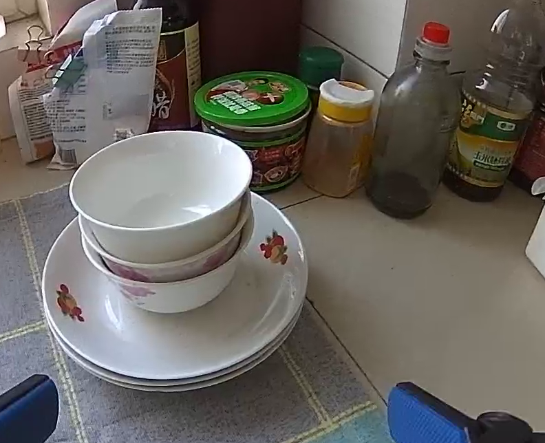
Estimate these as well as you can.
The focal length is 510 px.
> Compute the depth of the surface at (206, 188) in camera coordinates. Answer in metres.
0.334
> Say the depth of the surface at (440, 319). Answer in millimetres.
378
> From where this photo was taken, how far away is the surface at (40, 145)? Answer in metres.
0.489
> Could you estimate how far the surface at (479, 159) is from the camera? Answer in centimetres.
45.1
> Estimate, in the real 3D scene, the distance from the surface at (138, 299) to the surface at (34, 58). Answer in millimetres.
309
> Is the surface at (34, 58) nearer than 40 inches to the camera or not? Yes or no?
Yes.
